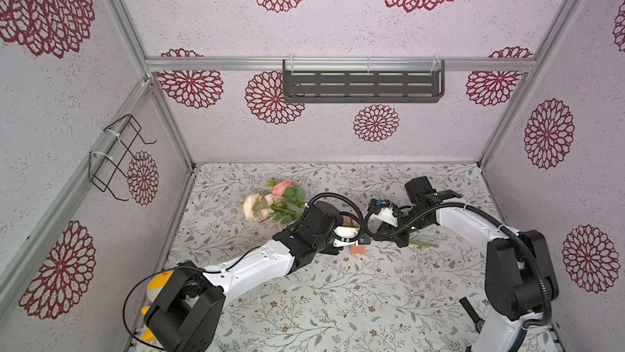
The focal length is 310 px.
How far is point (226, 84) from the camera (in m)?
1.016
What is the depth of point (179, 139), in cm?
115.9
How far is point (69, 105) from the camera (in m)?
0.686
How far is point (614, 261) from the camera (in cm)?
73.0
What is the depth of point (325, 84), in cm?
95.0
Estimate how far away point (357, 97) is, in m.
0.952
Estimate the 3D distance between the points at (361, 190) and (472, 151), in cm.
48.7
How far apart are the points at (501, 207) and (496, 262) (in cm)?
76.3
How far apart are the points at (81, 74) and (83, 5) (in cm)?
16.5
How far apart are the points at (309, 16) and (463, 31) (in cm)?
44.0
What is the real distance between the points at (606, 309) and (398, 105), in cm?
80.0
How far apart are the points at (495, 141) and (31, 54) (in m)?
1.345
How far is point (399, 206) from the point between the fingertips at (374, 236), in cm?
13.7
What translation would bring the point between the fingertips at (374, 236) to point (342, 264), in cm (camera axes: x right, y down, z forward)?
-9.2, 9.3, 4.7
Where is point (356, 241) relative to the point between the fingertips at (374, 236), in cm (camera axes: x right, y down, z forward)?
-7.1, -1.3, -17.5
